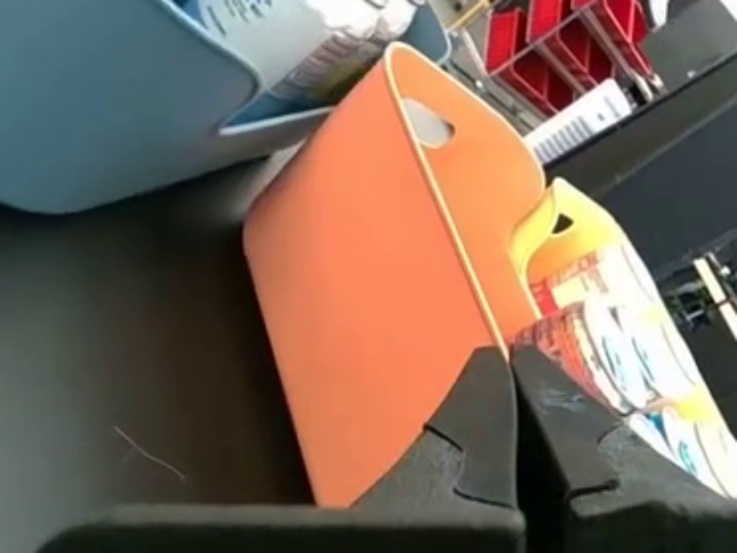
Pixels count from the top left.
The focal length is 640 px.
which is nearer, pixel x=549, y=318 or pixel x=698, y=213
Tell me briefly.
=> Pixel x=549, y=318 is closer to the camera.
Assess if pixel x=561, y=496 is at a larger distance from the camera than pixel x=359, y=248.
=> no
Estimate the true distance between pixel x=549, y=318 and pixel x=698, y=213. Tell me briefly.
=> Just about 1382 millimetres.
